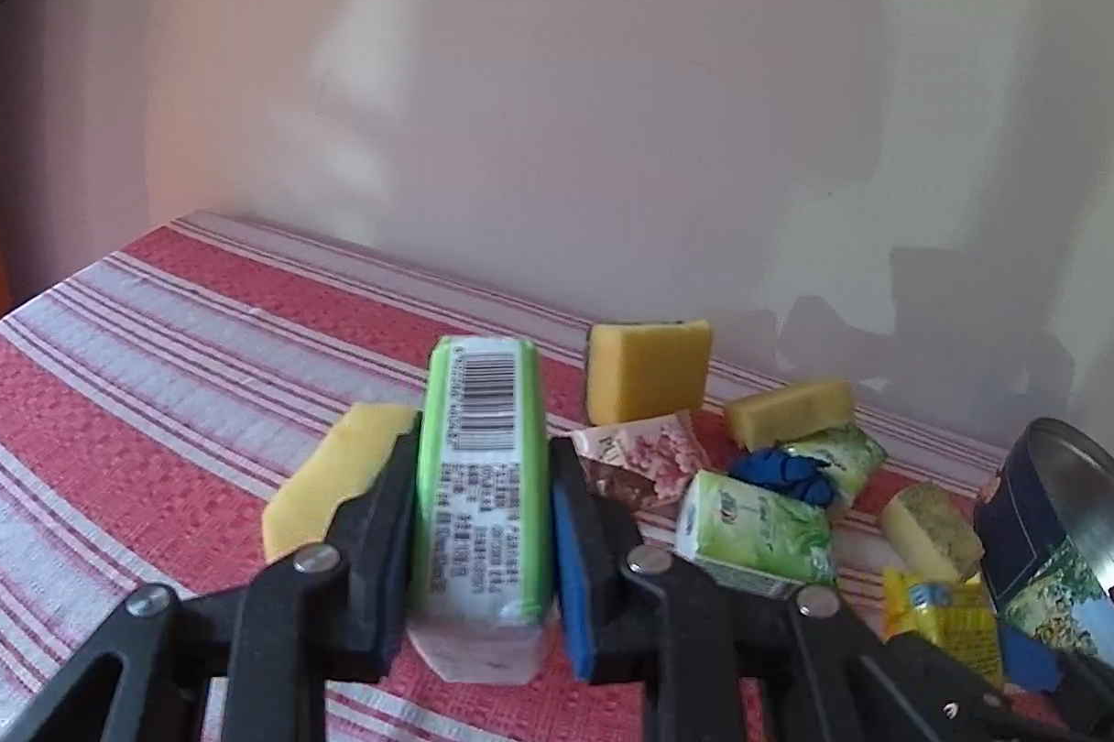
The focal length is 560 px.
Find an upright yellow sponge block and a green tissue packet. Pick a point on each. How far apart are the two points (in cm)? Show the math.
Upright yellow sponge block: at (648, 370), depth ≈ 26.5 cm
Green tissue packet: at (486, 489), depth ≈ 9.3 cm
Gap across the image ≈ 8.0 cm
Depth gap = 26.5 - 9.3 = 17.2 cm
Straight-line distance = sqrt(gap across the image^2 + depth gap^2) = sqrt(8.0^2 + 17.2^2) = 19.0 cm
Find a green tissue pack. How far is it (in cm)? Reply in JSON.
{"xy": [760, 535], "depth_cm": 19.6}
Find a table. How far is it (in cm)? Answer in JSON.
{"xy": [69, 384], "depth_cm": 22.7}
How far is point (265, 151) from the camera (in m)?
0.42
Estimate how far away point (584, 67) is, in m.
0.33
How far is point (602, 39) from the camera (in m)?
0.32
